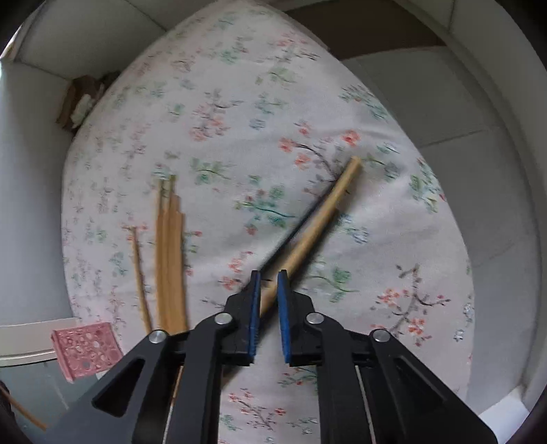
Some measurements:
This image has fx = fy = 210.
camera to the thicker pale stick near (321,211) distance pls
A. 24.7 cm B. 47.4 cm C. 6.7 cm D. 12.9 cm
D
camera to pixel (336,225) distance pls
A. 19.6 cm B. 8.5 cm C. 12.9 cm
C
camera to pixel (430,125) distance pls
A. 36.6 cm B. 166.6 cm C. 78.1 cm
A
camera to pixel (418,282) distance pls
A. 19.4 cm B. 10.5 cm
B
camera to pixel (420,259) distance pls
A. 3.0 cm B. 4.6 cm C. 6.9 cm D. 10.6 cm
D
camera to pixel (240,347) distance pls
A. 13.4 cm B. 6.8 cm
B
